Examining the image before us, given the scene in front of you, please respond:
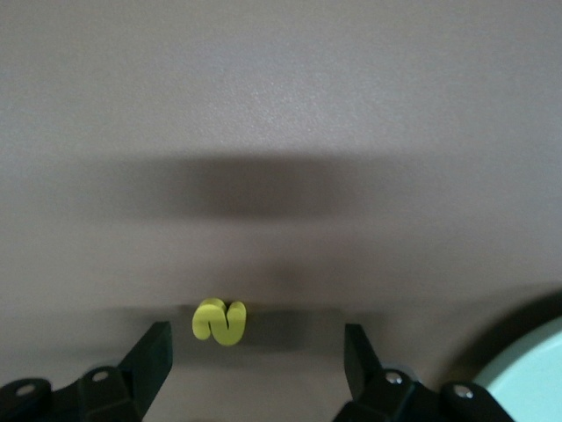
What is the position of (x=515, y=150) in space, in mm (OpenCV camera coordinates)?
(105, -28, 152)

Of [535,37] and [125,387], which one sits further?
[535,37]

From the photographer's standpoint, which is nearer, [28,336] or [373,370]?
[373,370]

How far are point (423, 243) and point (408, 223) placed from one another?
12 mm

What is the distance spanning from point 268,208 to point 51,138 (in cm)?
10.4

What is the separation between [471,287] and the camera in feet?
0.536

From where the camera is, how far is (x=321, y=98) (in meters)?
0.150

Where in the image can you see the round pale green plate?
(530, 373)

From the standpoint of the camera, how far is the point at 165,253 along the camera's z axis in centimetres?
16.3

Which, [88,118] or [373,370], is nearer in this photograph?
[373,370]

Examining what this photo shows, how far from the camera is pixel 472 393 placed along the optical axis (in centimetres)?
9.7

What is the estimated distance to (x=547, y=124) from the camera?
0.150m

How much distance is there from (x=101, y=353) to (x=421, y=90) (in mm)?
201

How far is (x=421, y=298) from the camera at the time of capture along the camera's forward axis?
16.5 centimetres

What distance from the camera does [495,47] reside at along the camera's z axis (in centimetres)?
14.5

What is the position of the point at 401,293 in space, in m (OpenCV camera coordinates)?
(0.058, 0.039, 0.165)

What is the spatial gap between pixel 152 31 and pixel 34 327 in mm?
155

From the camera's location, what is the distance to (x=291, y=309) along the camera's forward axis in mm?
167
